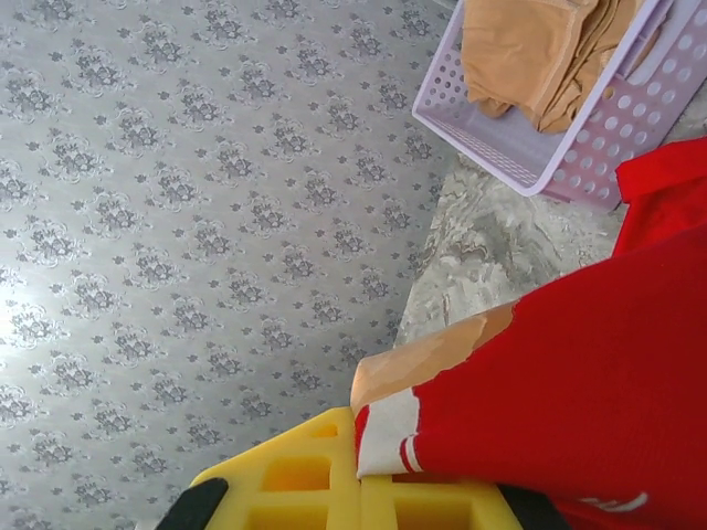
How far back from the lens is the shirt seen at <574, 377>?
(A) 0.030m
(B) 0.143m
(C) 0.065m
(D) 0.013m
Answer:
C
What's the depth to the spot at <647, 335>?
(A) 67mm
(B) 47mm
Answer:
A
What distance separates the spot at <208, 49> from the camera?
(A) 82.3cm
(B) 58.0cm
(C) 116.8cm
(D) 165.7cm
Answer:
B
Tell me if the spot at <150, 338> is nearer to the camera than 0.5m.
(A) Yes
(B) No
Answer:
B
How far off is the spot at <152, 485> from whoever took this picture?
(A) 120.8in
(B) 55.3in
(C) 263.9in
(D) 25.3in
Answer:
D
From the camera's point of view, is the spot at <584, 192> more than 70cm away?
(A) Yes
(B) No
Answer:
B
